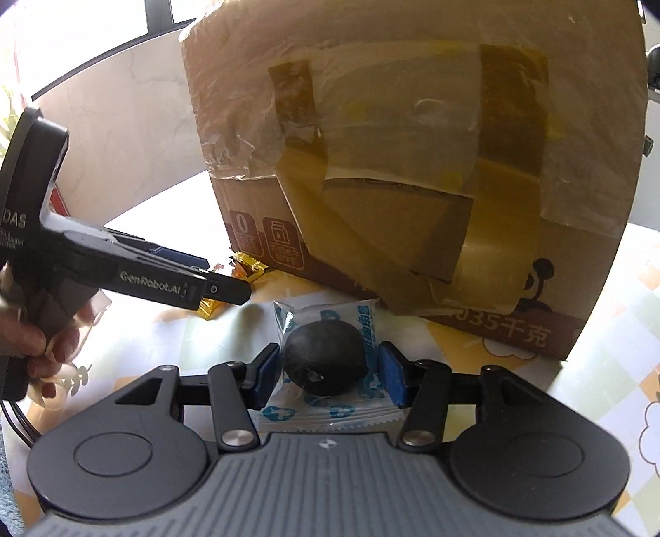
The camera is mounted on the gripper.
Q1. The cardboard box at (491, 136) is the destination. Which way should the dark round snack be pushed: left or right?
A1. right

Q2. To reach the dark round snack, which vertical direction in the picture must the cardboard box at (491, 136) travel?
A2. down

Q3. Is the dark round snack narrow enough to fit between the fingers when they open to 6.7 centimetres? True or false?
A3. true

